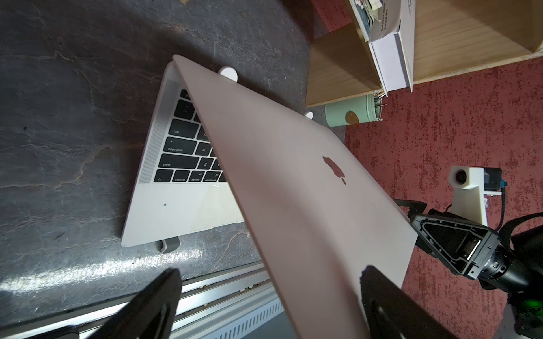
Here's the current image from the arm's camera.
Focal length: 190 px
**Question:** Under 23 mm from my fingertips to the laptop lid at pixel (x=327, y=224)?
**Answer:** No

